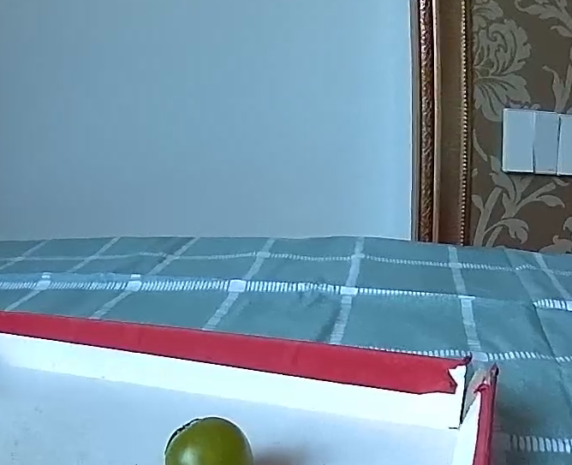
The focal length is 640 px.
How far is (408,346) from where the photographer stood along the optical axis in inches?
15.72

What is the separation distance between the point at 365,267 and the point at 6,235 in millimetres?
590

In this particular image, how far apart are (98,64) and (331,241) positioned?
0.450 m

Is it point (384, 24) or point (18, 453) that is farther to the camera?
point (384, 24)

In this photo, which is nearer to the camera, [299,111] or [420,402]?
[420,402]

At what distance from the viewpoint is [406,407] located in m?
0.296

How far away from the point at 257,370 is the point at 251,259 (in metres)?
0.282

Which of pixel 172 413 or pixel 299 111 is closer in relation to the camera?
pixel 172 413

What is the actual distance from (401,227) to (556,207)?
0.235 m

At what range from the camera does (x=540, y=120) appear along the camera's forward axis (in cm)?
85.4

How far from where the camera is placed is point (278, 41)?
0.878 m

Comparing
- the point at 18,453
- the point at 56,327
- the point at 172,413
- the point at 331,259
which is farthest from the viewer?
the point at 331,259

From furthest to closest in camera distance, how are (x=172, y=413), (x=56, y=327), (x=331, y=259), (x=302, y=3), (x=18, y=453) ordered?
(x=302, y=3) > (x=331, y=259) > (x=56, y=327) > (x=172, y=413) > (x=18, y=453)

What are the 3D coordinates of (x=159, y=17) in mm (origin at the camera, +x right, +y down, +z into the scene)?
(-172, -308, 859)

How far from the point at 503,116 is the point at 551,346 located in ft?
1.732

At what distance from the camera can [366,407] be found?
302 millimetres

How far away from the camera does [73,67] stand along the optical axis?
86.2 centimetres

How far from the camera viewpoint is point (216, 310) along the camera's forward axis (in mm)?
470

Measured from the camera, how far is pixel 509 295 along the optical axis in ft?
1.617

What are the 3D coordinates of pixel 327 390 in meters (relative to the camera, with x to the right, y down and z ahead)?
(0.021, 0.077, 0.308)

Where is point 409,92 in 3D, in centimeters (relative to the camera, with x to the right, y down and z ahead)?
(17.8, -20.9, 90.9)

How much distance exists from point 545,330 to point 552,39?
1.895 ft

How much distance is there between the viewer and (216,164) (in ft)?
2.979
